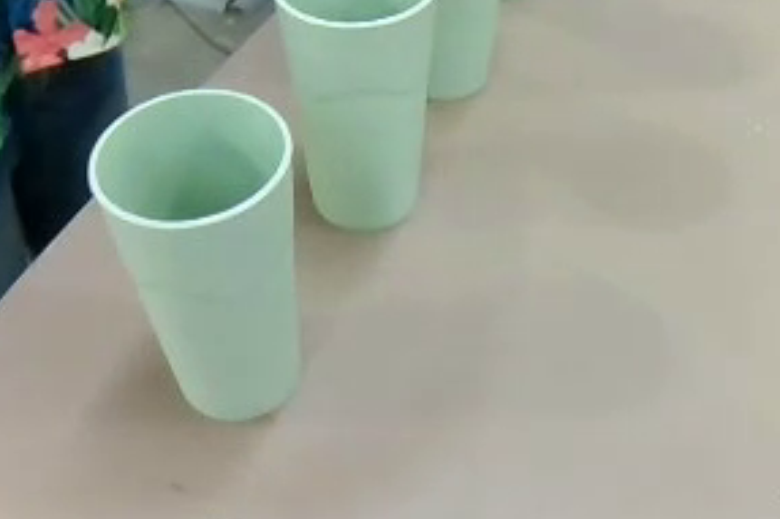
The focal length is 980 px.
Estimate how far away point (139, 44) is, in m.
2.30
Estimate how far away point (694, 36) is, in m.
0.76
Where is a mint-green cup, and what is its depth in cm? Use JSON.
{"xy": [191, 169], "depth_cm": 46.2}
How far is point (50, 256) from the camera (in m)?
0.58
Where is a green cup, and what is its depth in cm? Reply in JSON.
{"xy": [379, 61], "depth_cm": 49.8}
